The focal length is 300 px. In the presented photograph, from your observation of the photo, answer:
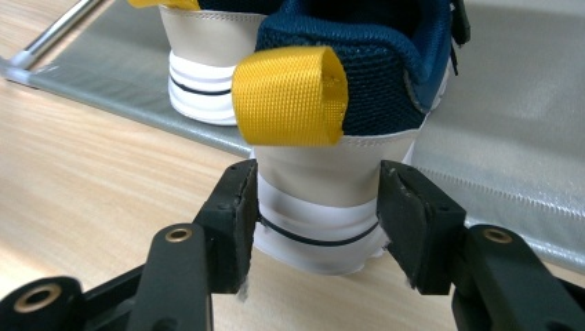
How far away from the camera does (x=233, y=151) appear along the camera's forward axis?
19.4 centimetres

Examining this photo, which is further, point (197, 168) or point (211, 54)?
point (197, 168)

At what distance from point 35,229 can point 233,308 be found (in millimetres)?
139

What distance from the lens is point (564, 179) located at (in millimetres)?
165

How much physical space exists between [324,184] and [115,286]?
2.72 inches

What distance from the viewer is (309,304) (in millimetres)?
151

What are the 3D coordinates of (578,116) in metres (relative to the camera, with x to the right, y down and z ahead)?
(0.176, -0.030, 0.183)

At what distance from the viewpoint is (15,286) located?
0.559 feet

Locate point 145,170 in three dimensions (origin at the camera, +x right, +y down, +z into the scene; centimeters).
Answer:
(-9.7, 0.3, 19.9)

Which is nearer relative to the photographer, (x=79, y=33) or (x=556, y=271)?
(x=556, y=271)

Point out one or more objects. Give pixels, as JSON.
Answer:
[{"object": "navy shoe", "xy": [345, 76]}]

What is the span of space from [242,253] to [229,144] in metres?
0.124

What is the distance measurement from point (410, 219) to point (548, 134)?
162mm

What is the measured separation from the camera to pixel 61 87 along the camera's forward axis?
23.4 centimetres

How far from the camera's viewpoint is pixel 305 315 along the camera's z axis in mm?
149

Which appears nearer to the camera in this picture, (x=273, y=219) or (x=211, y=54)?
(x=273, y=219)

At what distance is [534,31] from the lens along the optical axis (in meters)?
0.219

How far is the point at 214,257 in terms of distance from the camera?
7.3 cm
